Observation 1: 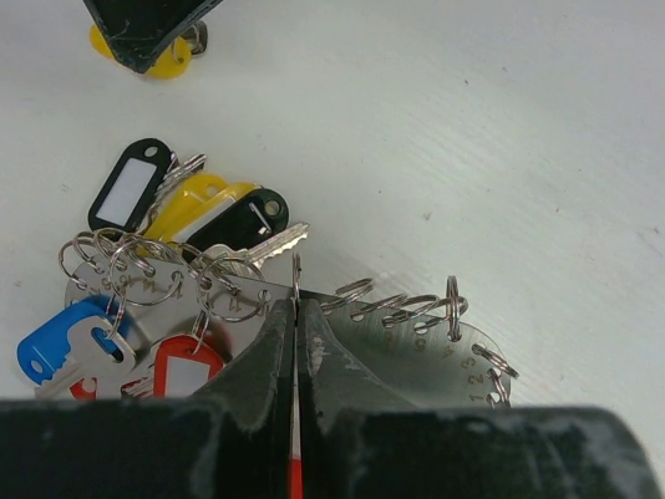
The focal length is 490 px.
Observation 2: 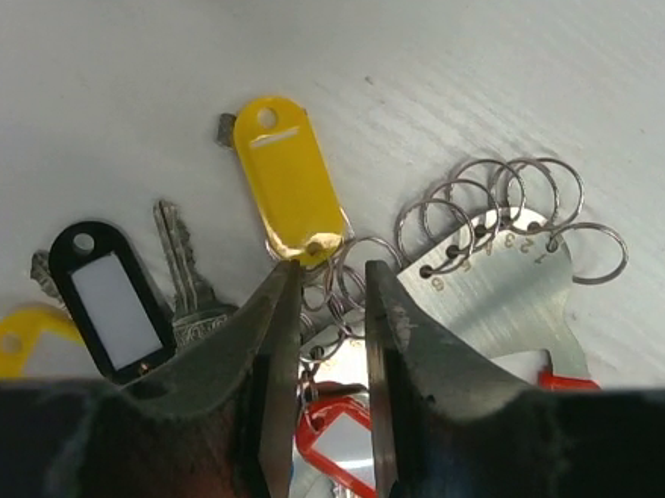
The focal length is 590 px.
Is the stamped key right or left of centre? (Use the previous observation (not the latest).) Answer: Left
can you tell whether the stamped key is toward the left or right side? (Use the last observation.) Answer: Left
